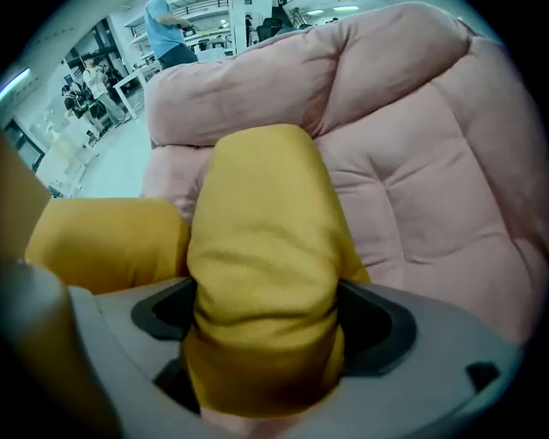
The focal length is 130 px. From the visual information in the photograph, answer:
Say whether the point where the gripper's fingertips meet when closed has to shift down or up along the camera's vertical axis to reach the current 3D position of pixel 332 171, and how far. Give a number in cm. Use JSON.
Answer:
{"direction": "up", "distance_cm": 13.1}

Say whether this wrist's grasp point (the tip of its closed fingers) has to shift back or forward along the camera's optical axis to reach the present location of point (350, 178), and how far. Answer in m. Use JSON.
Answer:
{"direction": "forward", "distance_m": 0.068}

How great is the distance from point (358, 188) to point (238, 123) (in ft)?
0.75

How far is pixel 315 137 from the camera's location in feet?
0.72

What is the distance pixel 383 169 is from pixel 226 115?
270 millimetres

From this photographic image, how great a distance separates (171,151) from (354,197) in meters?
0.39

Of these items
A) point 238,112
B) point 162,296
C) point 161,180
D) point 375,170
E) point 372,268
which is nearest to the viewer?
point 162,296

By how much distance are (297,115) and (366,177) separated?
0.15 m

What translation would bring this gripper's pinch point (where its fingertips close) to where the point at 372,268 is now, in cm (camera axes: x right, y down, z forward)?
(13.2, 0.7, 1.7)

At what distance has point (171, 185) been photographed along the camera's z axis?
23.7 centimetres

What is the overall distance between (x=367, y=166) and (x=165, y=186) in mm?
381

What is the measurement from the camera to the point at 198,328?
7.6cm

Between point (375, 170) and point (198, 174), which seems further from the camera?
point (198, 174)

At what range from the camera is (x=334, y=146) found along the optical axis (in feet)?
0.63

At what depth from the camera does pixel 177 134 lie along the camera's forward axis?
0.732 feet

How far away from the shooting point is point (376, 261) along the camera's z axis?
12.3 cm

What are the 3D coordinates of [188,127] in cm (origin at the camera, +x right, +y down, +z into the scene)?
(-16.5, -19.1, 21.0)

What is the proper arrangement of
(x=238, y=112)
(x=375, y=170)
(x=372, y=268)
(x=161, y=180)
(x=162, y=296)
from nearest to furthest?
1. (x=162, y=296)
2. (x=372, y=268)
3. (x=375, y=170)
4. (x=238, y=112)
5. (x=161, y=180)

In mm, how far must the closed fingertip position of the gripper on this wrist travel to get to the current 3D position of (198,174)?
251

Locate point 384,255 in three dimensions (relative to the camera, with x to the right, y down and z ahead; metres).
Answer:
(0.138, 0.043, 0.119)

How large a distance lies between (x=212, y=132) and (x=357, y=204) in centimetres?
28.8

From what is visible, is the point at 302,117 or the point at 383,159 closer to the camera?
the point at 383,159

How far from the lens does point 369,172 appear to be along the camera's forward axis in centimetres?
15.7

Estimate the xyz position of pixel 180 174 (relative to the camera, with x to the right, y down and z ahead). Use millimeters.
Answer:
(-191, -97, 243)

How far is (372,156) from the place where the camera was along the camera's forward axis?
14.9cm

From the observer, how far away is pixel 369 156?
15.3cm
